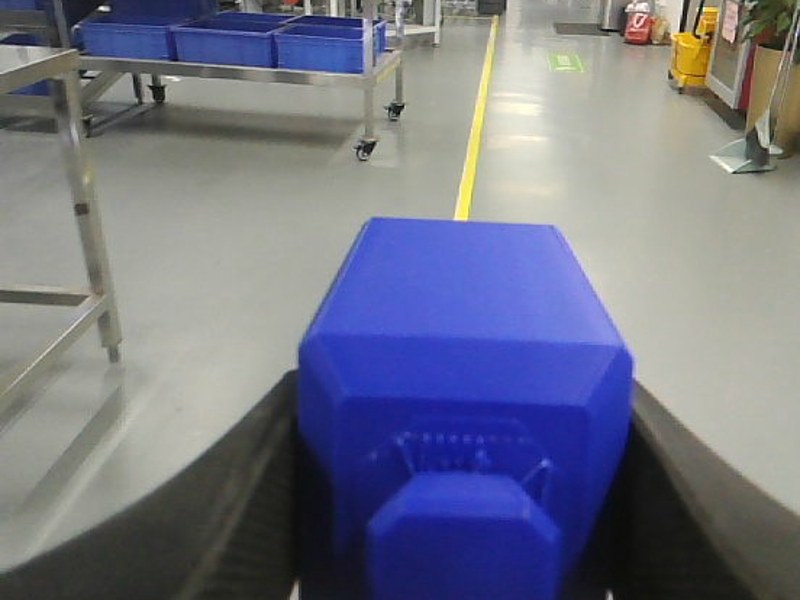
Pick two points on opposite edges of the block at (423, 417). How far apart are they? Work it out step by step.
Actual size ≈ 4.5 cm
Endpoints: (297, 417), (631, 417)
Size in pixels = 631 − 297 = 334 px
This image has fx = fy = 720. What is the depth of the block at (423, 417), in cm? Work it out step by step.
Depth = focal length × actual size / size in pixels = 720 × 4.5 / 334 = 9.7 cm
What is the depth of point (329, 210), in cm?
278.9
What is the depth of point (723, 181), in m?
3.276
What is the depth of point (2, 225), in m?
2.541
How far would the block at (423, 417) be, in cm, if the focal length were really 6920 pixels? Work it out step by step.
Depth = focal length × actual size / size in pixels = 6920 × 4.5 / 334 = 93.2 cm
